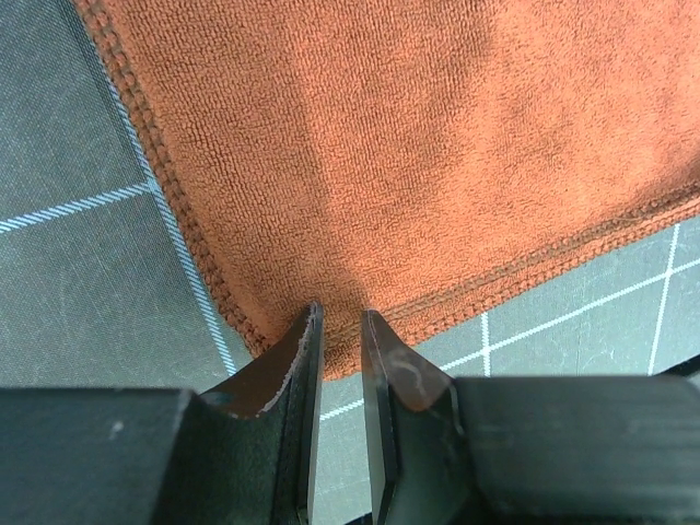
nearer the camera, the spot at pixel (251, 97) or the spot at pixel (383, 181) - The spot at pixel (251, 97)
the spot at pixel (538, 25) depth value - 14 centimeters
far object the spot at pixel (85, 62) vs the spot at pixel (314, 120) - The spot at pixel (314, 120)
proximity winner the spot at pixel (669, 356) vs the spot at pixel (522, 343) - The spot at pixel (522, 343)
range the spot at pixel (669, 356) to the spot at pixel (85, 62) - 31 centimeters
